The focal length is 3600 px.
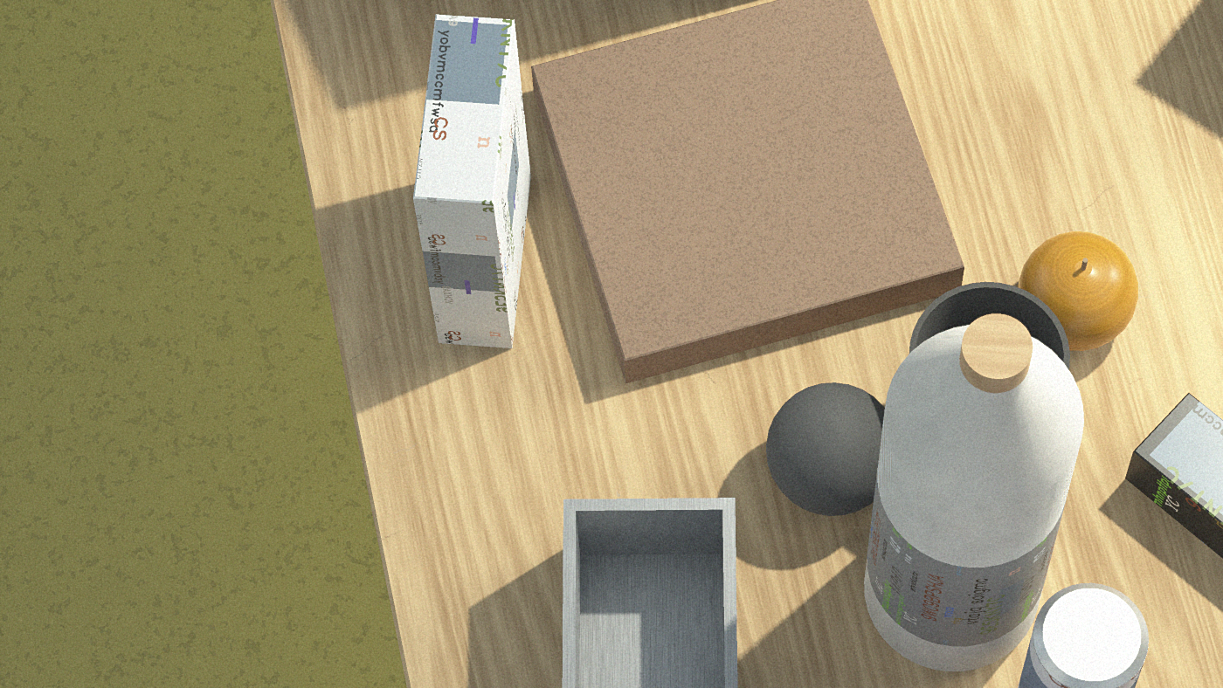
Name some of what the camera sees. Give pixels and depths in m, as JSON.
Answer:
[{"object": "box", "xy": [473, 180], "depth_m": 1.706}, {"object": "ball", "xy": [826, 448], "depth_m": 1.769}]

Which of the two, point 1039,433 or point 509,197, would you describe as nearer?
point 1039,433

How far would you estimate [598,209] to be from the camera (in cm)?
185.9

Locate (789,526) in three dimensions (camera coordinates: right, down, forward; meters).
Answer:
(0.090, 0.093, 1.821)

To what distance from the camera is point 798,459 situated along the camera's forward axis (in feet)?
5.821

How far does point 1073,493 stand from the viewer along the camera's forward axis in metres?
1.825

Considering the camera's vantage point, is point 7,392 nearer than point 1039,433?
No

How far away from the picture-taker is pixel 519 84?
179.3 cm

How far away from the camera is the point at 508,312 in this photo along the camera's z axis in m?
1.827

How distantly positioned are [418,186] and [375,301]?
0.181m

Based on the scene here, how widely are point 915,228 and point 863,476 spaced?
14.9cm

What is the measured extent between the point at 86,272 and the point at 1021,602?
1.263 metres

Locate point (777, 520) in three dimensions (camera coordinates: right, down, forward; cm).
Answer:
(8.4, 9.0, 182.3)

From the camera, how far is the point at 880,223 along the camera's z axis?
1.851 m

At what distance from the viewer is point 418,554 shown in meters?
1.821

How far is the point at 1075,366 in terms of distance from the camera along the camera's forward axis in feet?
6.076

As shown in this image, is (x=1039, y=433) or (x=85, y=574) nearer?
(x=1039, y=433)

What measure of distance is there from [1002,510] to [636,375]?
31.7cm
